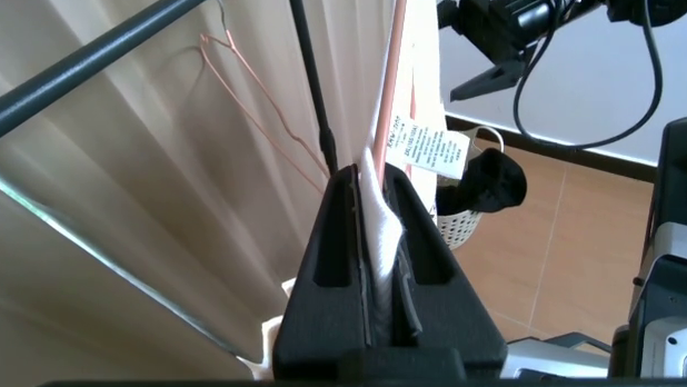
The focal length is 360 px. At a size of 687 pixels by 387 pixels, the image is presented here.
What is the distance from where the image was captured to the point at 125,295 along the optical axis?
2.217ft

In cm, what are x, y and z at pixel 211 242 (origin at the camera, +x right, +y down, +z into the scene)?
(-32.7, 12.3, 89.3)

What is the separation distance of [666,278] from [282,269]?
1.059 metres

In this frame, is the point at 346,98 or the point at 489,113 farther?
the point at 489,113

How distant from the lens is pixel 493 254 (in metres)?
1.423

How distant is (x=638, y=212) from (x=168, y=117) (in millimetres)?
1732

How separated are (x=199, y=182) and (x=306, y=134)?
38.6 cm

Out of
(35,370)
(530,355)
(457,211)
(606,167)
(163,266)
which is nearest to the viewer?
(35,370)

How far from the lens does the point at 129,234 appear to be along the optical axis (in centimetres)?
64.5

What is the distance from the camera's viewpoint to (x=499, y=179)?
1161 mm

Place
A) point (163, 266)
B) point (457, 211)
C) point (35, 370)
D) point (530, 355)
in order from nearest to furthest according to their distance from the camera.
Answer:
point (35, 370), point (163, 266), point (530, 355), point (457, 211)

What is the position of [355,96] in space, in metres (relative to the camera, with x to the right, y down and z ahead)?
(0.038, -0.322, 1.197)

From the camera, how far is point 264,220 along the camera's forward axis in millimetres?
1069

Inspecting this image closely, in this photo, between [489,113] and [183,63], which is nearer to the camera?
[183,63]

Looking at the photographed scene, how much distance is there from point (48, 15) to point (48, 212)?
266mm

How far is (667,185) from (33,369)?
98.3cm

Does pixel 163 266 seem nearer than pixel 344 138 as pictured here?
Yes

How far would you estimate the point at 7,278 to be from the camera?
0.493 meters

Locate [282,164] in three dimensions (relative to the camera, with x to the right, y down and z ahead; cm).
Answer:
(-17.3, -8.4, 103.4)

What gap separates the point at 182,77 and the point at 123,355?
0.576m

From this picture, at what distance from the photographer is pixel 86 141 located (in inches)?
20.95

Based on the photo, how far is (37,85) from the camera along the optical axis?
275 millimetres

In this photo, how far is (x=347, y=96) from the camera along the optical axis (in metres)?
1.152
